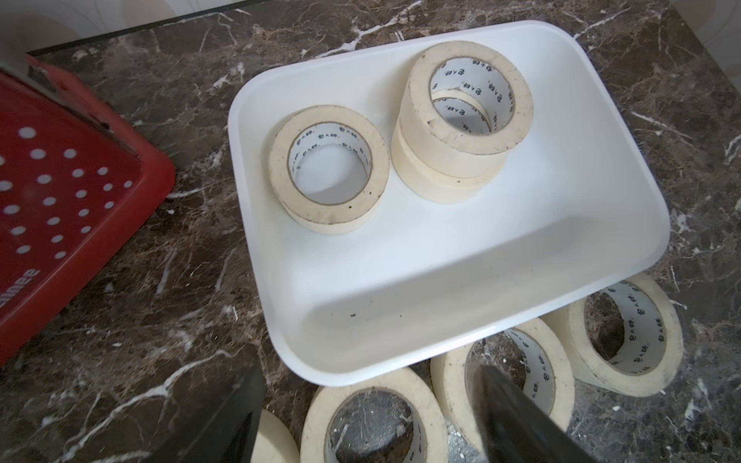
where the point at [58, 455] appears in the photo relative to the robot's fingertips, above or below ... below
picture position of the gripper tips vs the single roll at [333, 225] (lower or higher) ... lower
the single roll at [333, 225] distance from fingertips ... 153 mm
